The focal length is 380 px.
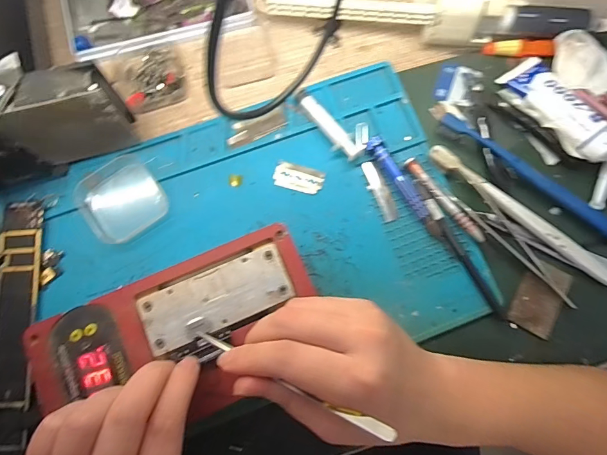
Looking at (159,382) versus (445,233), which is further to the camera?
(445,233)

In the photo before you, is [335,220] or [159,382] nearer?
[159,382]

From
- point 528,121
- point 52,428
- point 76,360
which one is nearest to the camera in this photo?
point 52,428

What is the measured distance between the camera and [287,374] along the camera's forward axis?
19.6 cm

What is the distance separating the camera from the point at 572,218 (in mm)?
335

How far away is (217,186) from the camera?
1.098 feet

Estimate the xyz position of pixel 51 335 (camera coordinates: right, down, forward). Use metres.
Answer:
(-0.170, 0.073, 0.254)

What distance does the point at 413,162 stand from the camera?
1.099ft

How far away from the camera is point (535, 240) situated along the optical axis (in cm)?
32.8

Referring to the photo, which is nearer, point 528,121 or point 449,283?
point 449,283

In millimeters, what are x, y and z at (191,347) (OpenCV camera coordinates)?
(-74, 79, 248)

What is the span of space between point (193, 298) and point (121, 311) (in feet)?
0.165

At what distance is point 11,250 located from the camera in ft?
1.049

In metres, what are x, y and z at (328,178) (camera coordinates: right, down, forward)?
(0.022, -0.044, 0.337)

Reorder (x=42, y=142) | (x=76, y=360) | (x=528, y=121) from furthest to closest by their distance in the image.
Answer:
(x=528, y=121), (x=42, y=142), (x=76, y=360)

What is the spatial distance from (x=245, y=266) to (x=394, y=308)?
13.4 centimetres

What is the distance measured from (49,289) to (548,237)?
1.389ft

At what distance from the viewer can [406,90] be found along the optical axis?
36.2 centimetres

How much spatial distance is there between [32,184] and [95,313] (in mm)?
154

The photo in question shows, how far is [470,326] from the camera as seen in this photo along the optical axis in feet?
1.032

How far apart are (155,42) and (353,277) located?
0.959ft

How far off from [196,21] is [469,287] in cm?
36.1

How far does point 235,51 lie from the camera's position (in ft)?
1.218
